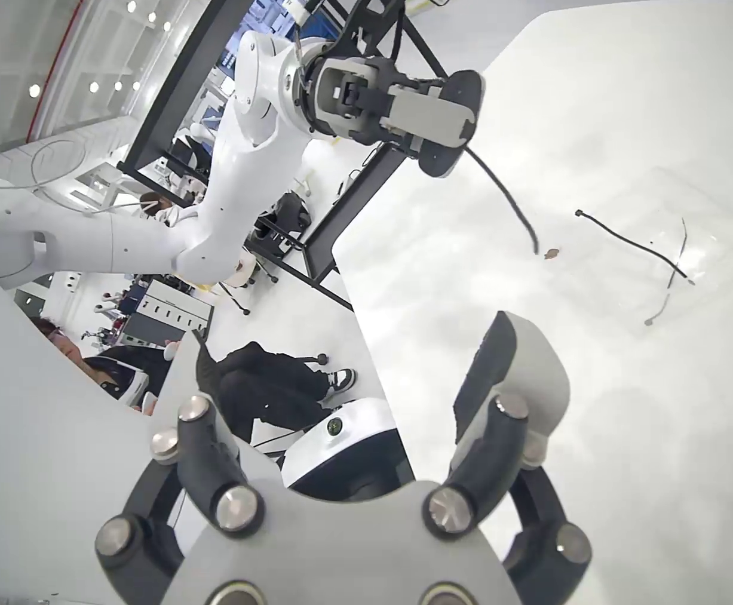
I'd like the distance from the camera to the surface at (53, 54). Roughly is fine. about 105 in
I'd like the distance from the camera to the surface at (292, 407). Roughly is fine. about 39 in
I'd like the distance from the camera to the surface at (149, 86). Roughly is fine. about 148 in
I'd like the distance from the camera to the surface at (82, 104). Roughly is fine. about 134 in
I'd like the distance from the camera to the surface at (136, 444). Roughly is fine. about 12 in
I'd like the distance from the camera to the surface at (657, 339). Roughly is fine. about 8 in
